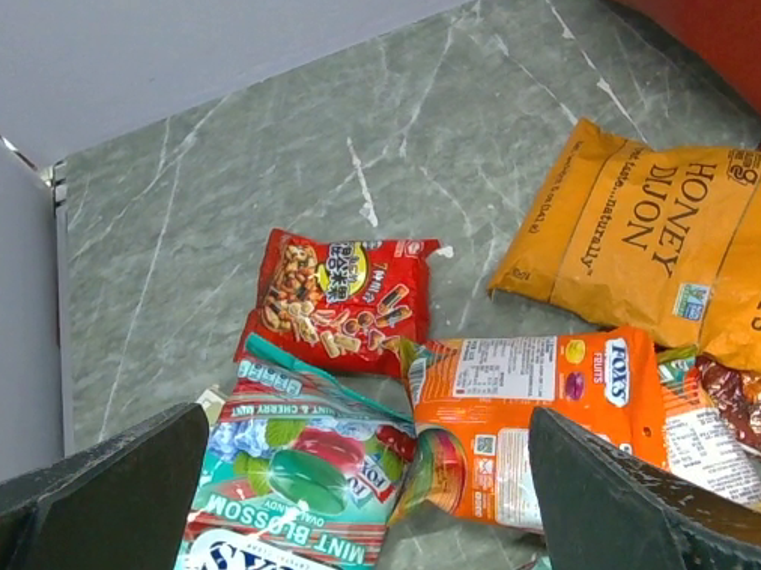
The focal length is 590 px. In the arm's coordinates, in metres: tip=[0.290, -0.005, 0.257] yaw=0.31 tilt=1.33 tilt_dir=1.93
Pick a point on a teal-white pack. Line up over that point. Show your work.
Teal-white pack: at (307, 459)
Going straight down, the gripper lands at: (469, 553)
Error right in the picture ≈ -0.090 m
Error up in the picture ≈ 0.048 m
Picture right, in the arm's axes = (cos(yaw), sin(yaw)) = (cos(0.31), sin(0.31)) = (0.952, 0.305)
Picture up, in the arm's axes = (-sin(yaw), cos(yaw)) = (-0.305, 0.952)
Move = error right × picture right + error up × picture up = -0.090 × (0.952, 0.305) + 0.048 × (-0.305, 0.952) = (-0.100, 0.018) m
Target = tip + move = (0.290, -0.005) + (-0.100, 0.018) = (0.190, 0.013) m
Length of the move = √((-0.100)² + 0.018²) = 0.102 m
Lined up before the move (within 0.02 m)? 0.102 ≥ 0.02, so no
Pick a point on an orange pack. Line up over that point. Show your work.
Orange pack: at (731, 253)
Going straight down, the gripper lands at: (469, 553)
Error right in the picture ≈ 0.182 m
Error up in the picture ≈ 0.179 m
Picture right, in the arm's axes = (cos(yaw), sin(yaw)) = (cos(0.31), sin(0.31)) = (0.952, 0.305)
Picture up, in the arm's axes = (-sin(yaw), cos(yaw)) = (-0.305, 0.952)
Move = error right × picture right + error up × picture up = 0.182 × (0.952, 0.305) + 0.179 × (-0.305, 0.952) = (0.119, 0.226) m
Target = tip + move = (0.290, -0.005) + (0.119, 0.226) = (0.409, 0.221) m
Length of the move = √(0.119² + 0.226²) = 0.255 m
Lined up before the move (within 0.02 m)? 0.255 ≥ 0.02, so no
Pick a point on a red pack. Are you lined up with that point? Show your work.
Red pack: at (337, 303)
Going straight down, the gripper lands at: (469, 553)
Error right in the picture ≈ -0.084 m
Error up in the picture ≈ 0.170 m
Picture right, in the arm's axes = (cos(yaw), sin(yaw)) = (cos(0.31), sin(0.31)) = (0.952, 0.305)
Picture up, in the arm's axes = (-sin(yaw), cos(yaw)) = (-0.305, 0.952)
Move = error right × picture right + error up × picture up = -0.084 × (0.952, 0.305) + 0.170 × (-0.305, 0.952) = (-0.132, 0.136) m
Target = tip + move = (0.290, -0.005) + (-0.132, 0.136) = (0.158, 0.131) m
Length of the move = √((-0.132)² + 0.136²) = 0.190 m
Lined up (within 0.02 m)? 0.190 ≥ 0.02, so no
